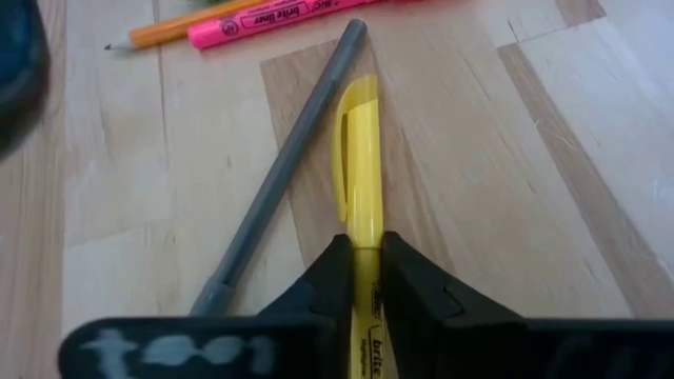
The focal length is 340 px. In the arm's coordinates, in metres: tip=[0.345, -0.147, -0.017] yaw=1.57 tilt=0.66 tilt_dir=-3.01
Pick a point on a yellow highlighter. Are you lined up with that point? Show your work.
Yellow highlighter: at (358, 158)
Spot straight below the gripper: (370, 252)
Error right in the picture: about -0.003 m
Error up in the picture: about 0.024 m
Picture right, in the arm's axes = (cos(yaw), sin(yaw)) = (cos(1.57), sin(1.57)) = (0.001, 1.000)
Picture up, in the arm's axes = (-sin(yaw), cos(yaw)) = (-1.000, 0.001)
Move = error right * picture right + error up * picture up = -0.003 * (0.001, 1.000) + 0.024 * (-1.000, 0.001) = (-0.024, -0.003) m
Goal = tip + move = (0.345, -0.147) + (-0.024, -0.003) = (0.321, -0.150) m
Distance to move = sqrt((-0.024)^2 + (-0.003)^2) = 0.024 m
Lined up (within 0.02 m)? 0.024 >= 0.02, so no
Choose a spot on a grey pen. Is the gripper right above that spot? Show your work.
Grey pen: at (280, 173)
Spot straight below the gripper: (370, 252)
Error right in the picture: about -0.027 m
Error up in the picture: about 0.023 m
Picture right, in the arm's axes = (cos(yaw), sin(yaw)) = (cos(1.57), sin(1.57)) = (0.001, 1.000)
Picture up, in the arm's axes = (-sin(yaw), cos(yaw)) = (-1.000, 0.001)
Move = error right * picture right + error up * picture up = -0.027 * (0.001, 1.000) + 0.023 * (-1.000, 0.001) = (-0.023, -0.027) m
Goal = tip + move = (0.345, -0.147) + (-0.023, -0.027) = (0.322, -0.174) m
Distance to move = sqrt((-0.023)^2 + (-0.027)^2) = 0.035 m
Lined up (within 0.02 m)? 0.035 >= 0.02, so no
